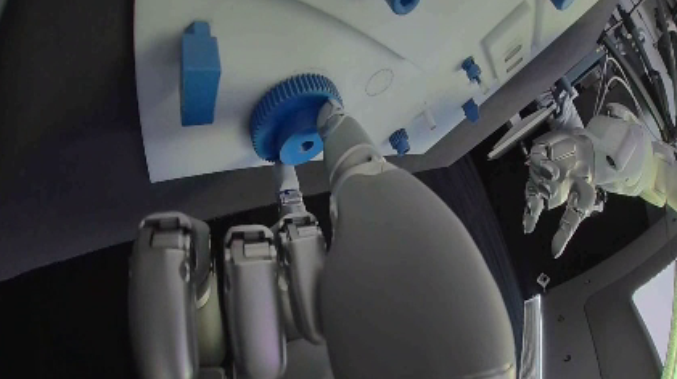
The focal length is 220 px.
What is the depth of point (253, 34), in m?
0.078
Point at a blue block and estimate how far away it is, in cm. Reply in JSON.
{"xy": [200, 71], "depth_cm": 5.5}
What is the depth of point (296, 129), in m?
0.117
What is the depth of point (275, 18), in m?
0.077
